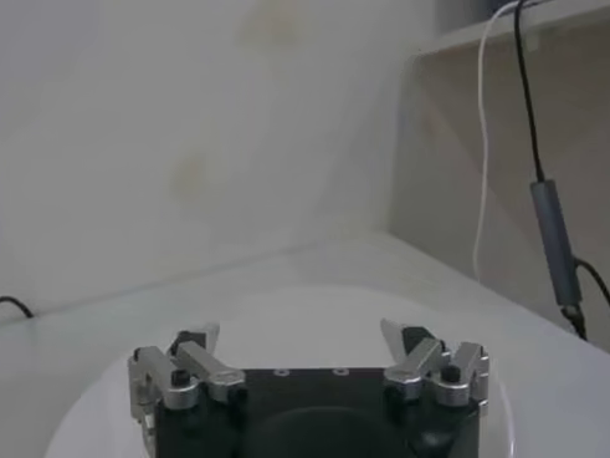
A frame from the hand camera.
### checking depth order, the white plate at [292, 317] or the surface at [35, 77] nearer the camera?
The white plate at [292, 317].

### What depth does the camera see the surface at [517, 188] at?
It's 29.3 in away.

### In terms of depth, which comes first from the camera: the surface at [63, 423] or the surface at [127, 128]?
The nearer one is the surface at [63, 423].

### Compute the norm of the vector from the surface at [517, 188] to the white plate at [292, 317].
Approximately 21.1 in.

